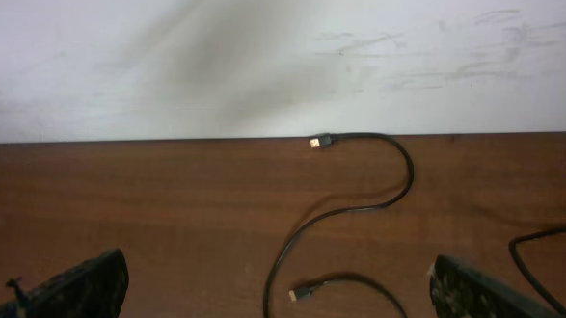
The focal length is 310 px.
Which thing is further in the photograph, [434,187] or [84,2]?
[434,187]

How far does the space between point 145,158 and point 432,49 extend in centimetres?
48.3

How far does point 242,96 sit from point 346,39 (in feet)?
0.533

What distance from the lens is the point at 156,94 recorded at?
42.3cm

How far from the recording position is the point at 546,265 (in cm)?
34.7

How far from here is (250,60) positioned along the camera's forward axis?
33.2 centimetres

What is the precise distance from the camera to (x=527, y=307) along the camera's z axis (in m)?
0.063

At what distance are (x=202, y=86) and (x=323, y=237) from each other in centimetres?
25.2

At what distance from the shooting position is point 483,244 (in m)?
0.371

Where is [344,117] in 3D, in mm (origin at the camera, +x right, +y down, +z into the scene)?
(83, -57, 421)

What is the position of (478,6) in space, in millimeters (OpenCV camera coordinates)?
(152, -118, 239)

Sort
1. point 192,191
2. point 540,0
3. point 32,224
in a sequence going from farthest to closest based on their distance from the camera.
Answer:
point 32,224
point 192,191
point 540,0

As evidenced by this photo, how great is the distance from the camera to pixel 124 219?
523mm

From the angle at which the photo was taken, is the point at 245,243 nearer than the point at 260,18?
No

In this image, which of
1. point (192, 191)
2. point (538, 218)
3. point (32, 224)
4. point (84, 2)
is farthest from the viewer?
point (32, 224)

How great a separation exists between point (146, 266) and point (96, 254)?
0.333 feet

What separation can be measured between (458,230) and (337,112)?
0.208 m

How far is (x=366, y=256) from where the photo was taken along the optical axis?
40.0 cm

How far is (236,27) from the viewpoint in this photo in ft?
0.948

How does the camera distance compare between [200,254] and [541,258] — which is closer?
[541,258]

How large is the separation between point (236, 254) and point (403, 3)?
1.204 ft

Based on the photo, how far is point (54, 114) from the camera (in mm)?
521

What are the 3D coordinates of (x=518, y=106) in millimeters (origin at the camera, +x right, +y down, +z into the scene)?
(269, -60, 354)
